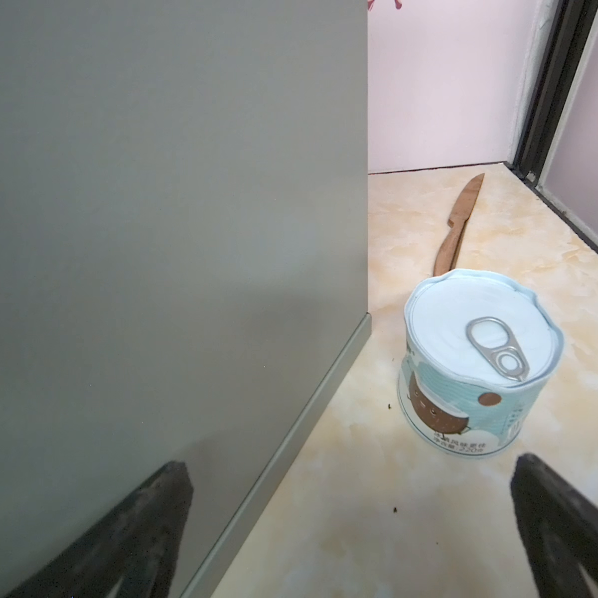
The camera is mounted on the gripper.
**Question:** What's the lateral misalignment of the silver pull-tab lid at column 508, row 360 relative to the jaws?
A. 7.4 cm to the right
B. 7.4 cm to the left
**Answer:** A.

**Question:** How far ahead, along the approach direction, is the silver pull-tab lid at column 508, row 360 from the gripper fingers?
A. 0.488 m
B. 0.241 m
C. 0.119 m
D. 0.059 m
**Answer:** D.

